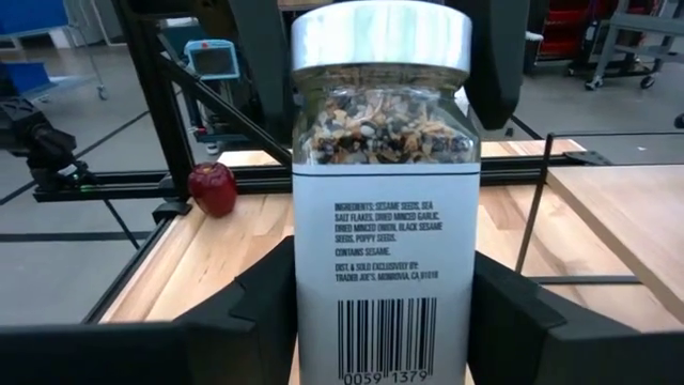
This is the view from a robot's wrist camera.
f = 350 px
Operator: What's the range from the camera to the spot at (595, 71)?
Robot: Looks like 364.3 centimetres.
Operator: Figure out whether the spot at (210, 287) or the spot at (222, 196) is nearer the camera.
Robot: The spot at (210, 287) sits closer.
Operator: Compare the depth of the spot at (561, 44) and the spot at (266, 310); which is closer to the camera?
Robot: The spot at (266, 310) is closer.
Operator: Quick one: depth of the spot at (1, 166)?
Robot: Roughly 262.5 centimetres.
